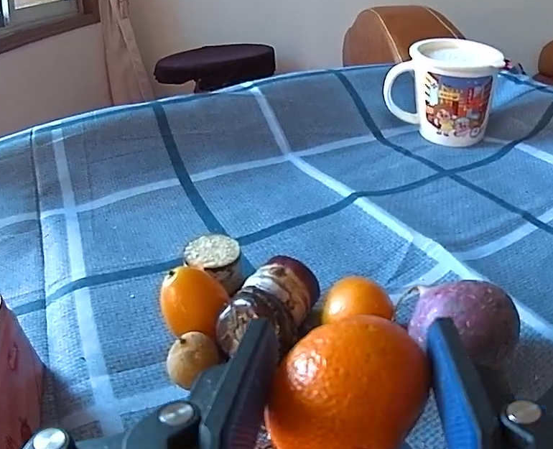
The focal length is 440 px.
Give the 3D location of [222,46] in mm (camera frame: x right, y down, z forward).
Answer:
(-304, -924, 2166)

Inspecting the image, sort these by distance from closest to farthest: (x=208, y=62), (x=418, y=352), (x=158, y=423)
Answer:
(x=158, y=423)
(x=418, y=352)
(x=208, y=62)

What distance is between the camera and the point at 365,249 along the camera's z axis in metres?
0.279

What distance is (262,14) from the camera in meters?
2.250

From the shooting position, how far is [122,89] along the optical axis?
7.276 feet

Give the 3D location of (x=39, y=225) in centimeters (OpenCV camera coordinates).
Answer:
(-19.3, 0.2, 32.0)

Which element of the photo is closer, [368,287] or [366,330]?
[366,330]

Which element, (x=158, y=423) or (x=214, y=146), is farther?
(x=214, y=146)

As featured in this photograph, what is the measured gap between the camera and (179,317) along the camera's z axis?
0.204 metres

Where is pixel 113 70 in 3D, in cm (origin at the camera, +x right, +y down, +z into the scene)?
(-91.2, -81.4, 217.2)

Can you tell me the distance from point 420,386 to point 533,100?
44.5cm

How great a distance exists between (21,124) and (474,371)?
1.840 m

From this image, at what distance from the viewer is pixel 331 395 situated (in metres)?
0.093

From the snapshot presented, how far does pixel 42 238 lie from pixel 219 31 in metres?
2.284

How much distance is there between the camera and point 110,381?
19.6 centimetres

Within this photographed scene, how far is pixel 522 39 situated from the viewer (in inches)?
84.75

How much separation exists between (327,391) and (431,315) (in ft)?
0.296

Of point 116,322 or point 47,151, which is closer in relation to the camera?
point 116,322

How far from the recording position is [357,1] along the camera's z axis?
2.167 m

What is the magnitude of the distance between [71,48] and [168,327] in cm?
206.3

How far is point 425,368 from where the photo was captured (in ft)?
0.326

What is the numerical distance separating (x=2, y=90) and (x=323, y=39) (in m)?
1.684

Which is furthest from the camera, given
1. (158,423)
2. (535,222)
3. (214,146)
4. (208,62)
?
(208,62)
